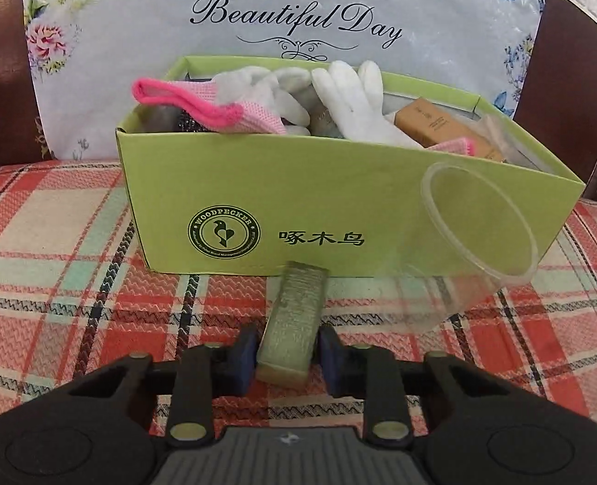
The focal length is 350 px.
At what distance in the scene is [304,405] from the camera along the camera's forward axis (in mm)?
143

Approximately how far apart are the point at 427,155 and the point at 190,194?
4.28 inches

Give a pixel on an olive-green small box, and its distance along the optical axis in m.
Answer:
(293, 319), 0.150 m

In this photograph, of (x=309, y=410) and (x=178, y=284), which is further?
(x=178, y=284)

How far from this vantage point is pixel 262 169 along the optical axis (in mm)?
144

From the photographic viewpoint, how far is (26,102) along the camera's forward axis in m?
0.228

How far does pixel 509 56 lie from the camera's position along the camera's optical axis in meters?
0.256

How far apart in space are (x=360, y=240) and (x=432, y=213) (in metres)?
0.061

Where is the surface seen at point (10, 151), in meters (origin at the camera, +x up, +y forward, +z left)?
(0.099, 0.257, 0.302)

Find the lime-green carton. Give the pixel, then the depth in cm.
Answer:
(339, 222), 16.9 cm

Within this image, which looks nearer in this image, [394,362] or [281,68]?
[394,362]

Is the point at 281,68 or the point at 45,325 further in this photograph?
the point at 281,68

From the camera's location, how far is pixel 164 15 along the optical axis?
21.1cm

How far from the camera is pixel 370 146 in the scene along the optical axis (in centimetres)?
13.9

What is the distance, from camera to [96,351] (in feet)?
0.465

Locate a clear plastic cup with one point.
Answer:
(477,254)

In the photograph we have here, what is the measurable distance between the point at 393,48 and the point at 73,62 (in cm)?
27.4

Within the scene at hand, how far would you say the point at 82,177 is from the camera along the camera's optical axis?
247 mm

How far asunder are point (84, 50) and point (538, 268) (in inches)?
16.59

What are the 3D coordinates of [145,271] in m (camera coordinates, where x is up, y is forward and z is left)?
(-0.017, 0.183, 0.088)
